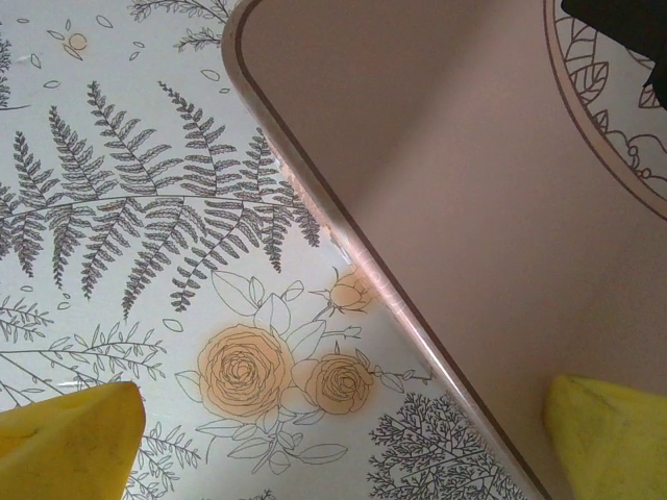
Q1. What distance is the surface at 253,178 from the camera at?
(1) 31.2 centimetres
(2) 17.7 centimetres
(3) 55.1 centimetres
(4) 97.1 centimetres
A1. (2) 17.7 centimetres

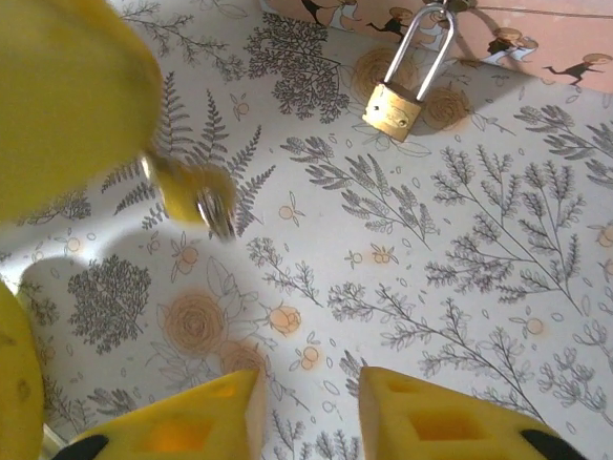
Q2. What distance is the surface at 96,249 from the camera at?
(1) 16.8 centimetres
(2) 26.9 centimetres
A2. (2) 26.9 centimetres

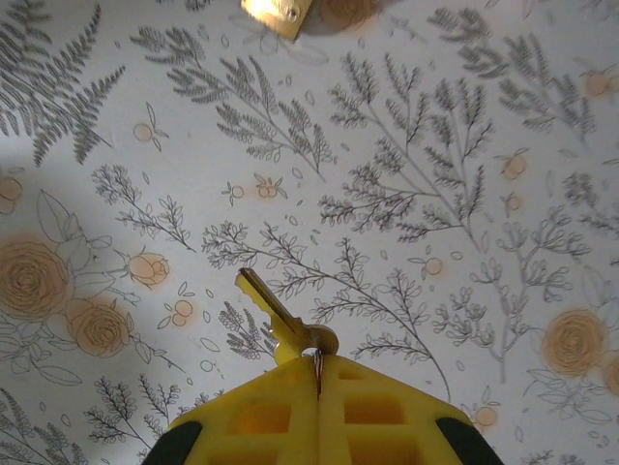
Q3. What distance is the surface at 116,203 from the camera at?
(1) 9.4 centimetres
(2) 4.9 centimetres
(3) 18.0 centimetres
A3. (3) 18.0 centimetres

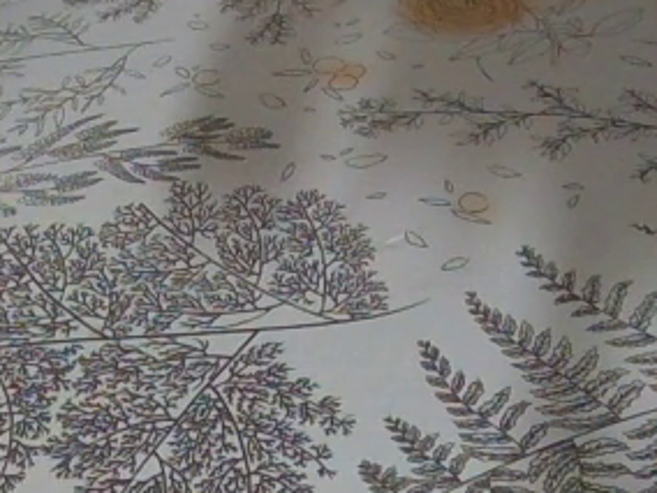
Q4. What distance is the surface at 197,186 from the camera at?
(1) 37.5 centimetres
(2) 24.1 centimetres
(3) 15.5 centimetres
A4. (2) 24.1 centimetres

